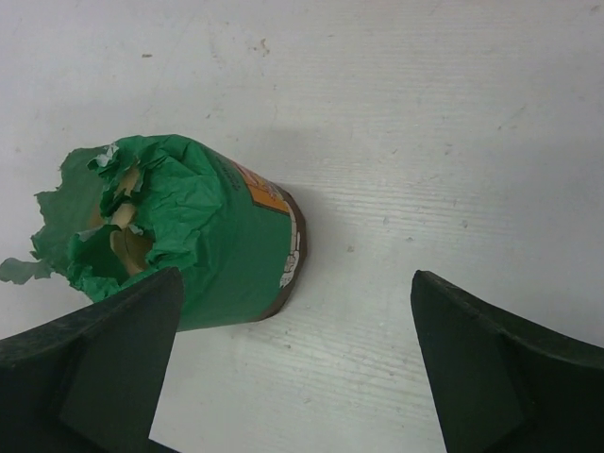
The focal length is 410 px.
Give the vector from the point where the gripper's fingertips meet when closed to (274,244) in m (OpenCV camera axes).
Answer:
(-0.015, -0.007, 0.108)

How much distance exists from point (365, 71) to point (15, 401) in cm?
30.0

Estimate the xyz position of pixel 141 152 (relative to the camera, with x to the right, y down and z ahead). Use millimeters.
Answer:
(-80, -37, 205)

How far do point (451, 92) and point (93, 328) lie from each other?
272 millimetres

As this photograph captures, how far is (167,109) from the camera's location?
377 mm

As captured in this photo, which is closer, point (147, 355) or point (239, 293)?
point (147, 355)

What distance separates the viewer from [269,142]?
1.099 feet

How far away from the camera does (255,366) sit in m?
0.325

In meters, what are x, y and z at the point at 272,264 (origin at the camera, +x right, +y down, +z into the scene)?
(-0.019, 0.024, 0.261)

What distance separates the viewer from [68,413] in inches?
3.01

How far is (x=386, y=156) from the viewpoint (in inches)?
11.74

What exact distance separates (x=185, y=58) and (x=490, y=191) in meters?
0.286

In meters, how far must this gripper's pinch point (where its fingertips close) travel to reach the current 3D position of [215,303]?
0.094

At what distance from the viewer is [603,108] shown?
24.9 centimetres

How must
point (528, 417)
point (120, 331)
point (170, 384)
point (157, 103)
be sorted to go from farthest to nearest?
point (157, 103) → point (170, 384) → point (120, 331) → point (528, 417)

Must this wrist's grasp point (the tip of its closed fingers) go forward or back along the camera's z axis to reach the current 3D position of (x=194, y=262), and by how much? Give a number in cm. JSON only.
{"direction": "forward", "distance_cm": 5.0}

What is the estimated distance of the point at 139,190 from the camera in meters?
0.215

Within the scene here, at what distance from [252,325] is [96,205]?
0.533ft

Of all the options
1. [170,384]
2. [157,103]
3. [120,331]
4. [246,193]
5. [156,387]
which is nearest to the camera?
[120,331]

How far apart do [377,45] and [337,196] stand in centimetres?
11.8

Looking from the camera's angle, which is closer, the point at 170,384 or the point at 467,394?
the point at 467,394

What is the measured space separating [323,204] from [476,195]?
0.108m

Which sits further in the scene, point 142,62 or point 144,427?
point 142,62

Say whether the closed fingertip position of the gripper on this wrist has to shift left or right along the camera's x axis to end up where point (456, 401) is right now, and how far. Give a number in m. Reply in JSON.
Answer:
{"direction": "right", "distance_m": 0.042}

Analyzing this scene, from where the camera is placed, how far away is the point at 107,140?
40.3 centimetres

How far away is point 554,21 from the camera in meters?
0.263

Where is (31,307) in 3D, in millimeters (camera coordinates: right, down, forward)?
(-284, 85, 427)
